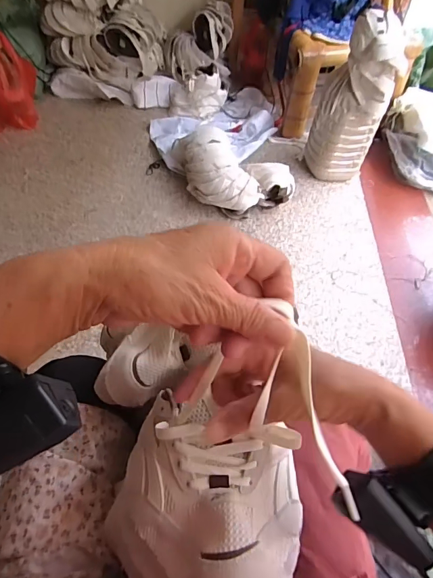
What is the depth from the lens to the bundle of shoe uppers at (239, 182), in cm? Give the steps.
Edges: (177, 142), (285, 202)
True size across the view ≈ 39.2 cm
Size in pixels = √((285 − 177)² + (202 − 142)²) = 124 px
Focal length ≈ 400 px
Distance = focal length × true size ÷ size in pixels = 400 × 39.2 ÷ 124 = 126.5 cm
